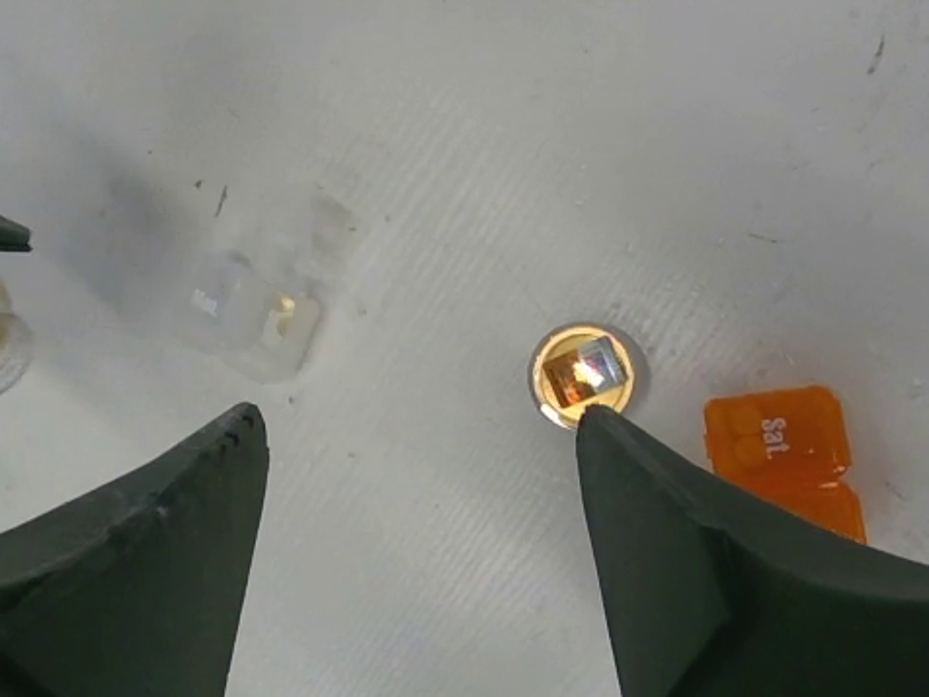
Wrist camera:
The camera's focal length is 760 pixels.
Prompt: How far forward of the tool tip is the small round tan vial, along the tool axis?
Response: 8.0 centimetres

Prompt: How far to the side of the end effector does the small round tan vial lie?
Response: 5.6 centimetres right

